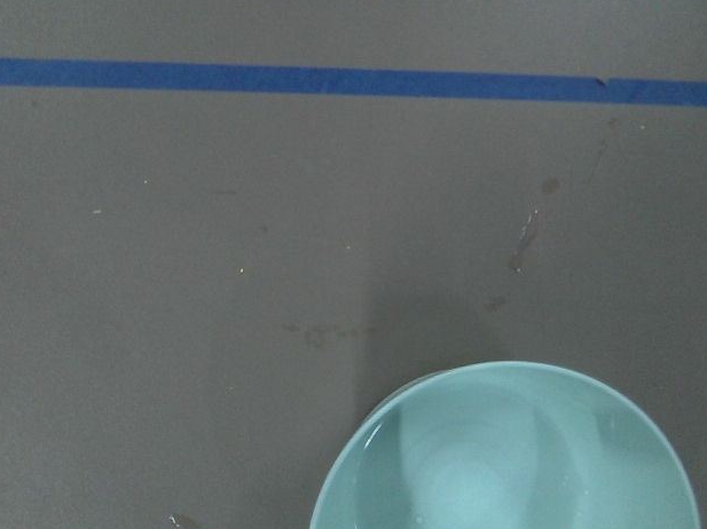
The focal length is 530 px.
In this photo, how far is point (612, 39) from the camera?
0.680ft

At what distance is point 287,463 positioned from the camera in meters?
0.20

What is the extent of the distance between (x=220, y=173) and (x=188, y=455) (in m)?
0.10

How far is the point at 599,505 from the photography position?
191 millimetres

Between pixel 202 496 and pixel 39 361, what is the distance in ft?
0.25

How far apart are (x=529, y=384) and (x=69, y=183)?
18.2 centimetres

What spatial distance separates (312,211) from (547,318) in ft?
0.33

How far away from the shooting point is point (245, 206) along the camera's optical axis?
0.20m

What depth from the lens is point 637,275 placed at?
0.21 m

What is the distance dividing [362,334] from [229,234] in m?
0.06

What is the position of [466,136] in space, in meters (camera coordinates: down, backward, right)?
(-0.049, -0.203, 0.043)

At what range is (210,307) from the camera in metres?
0.20

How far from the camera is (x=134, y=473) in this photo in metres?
0.19

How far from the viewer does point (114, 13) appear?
0.629 feet

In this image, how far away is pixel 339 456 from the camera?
194 mm

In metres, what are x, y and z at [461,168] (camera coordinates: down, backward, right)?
(-0.036, -0.202, 0.041)

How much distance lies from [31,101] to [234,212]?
8.1 centimetres

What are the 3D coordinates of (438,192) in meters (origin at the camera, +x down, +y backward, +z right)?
(-0.027, -0.202, 0.032)
